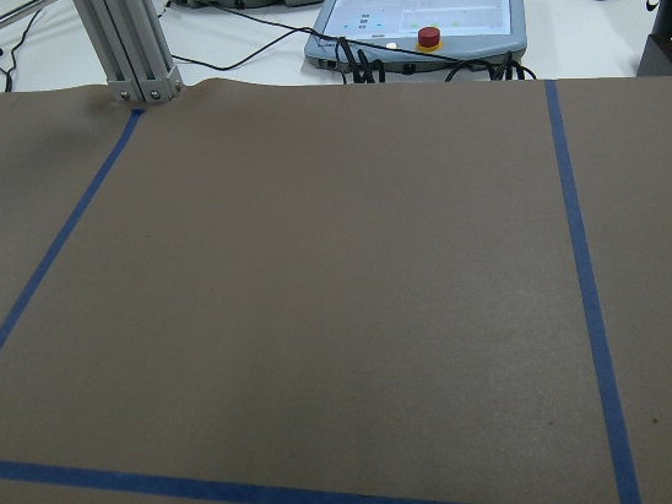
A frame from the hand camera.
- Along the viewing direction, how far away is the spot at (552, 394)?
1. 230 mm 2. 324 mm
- 2. 324 mm
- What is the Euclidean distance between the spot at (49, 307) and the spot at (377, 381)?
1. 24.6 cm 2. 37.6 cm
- 1. 24.6 cm
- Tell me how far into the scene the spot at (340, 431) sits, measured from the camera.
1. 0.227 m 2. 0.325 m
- 2. 0.325 m
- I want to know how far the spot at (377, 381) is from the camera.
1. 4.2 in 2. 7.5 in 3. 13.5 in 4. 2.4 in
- 3. 13.5 in
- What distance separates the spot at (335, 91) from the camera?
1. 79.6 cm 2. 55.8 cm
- 2. 55.8 cm
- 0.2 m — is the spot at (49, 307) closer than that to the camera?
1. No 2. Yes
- 1. No
